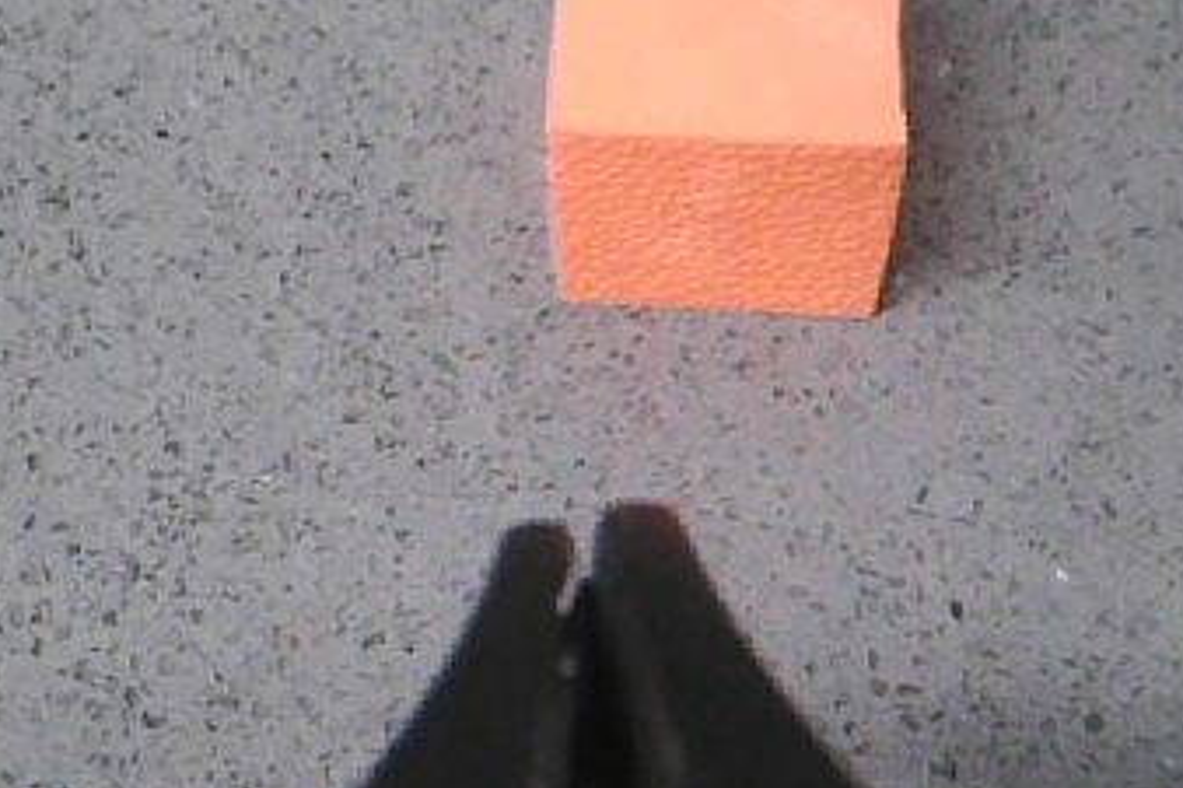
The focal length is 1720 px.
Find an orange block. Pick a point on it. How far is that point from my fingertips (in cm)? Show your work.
Where the fingertips would meet: pixel (627, 649), depth: about 11.7 cm
Orange block: pixel (722, 61), depth: about 28.0 cm
Forward = object depth - fingertip depth = 28.0 - 11.7 = 16.3 cm
Right of the fingertips: about 2.0 cm
Down from the fingertips: about -5.1 cm
Total distance = sqrt(forward^2 + right^2 + down^2) = sqrt(16.3^2 + 2.0^2 + (-5.1)^2) = 17.2 cm
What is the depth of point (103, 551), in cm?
29.9
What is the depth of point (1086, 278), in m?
0.325
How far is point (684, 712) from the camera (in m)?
0.087
